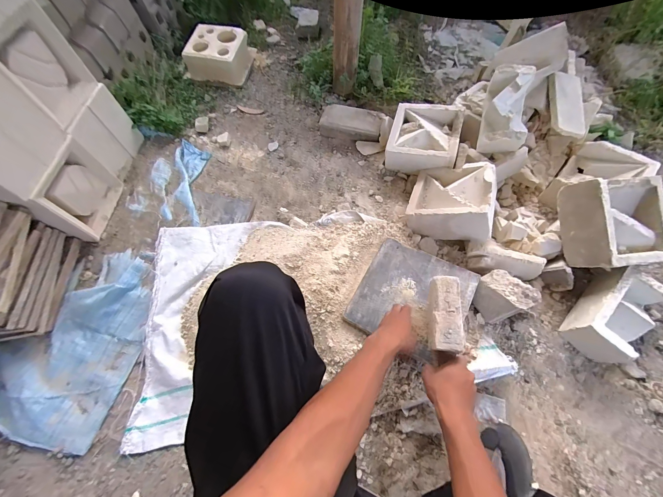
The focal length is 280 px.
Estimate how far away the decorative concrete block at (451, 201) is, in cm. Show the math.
Edges: (408, 203), (495, 202)
Physical size ≈ 24.2 cm
Size in the image = √((495 - 408)² + (203 - 202)²) = 87 px
Distance = focal length · physical size / size in the image = 280 · 24.2 / 87 = 77.9 cm
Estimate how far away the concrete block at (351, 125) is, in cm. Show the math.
Edges: (319, 119), (381, 129)
Physical size ≈ 21.4 cm
Size in the image = √((381 - 319)² + (129 - 119)²) = 63 px
Distance = focal length · physical size / size in the image = 280 · 21.4 / 63 = 95.1 cm
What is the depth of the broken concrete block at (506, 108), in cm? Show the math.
Edges: (514, 64), (499, 153)
Physical size ≈ 25.1 cm
Size in the image = √((514 - 499)² + (153 - 64)²) = 90 px
Distance = focal length · physical size / size in the image = 280 · 25.1 / 90 = 78.1 cm
